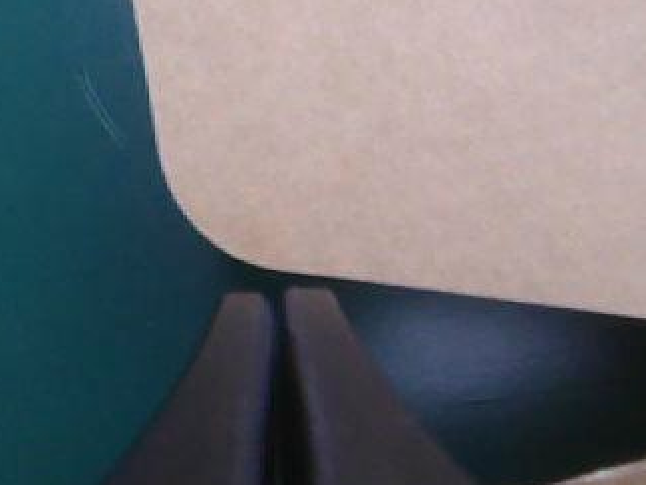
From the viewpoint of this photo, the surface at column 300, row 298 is 11.5cm away.
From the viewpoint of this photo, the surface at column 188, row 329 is 21.3cm away.
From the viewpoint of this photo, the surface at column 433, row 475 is 8.2cm away.
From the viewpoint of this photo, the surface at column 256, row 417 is 9.1cm away.
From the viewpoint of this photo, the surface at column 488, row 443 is 21.2cm away.
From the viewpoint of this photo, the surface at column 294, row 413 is 9.6cm away.
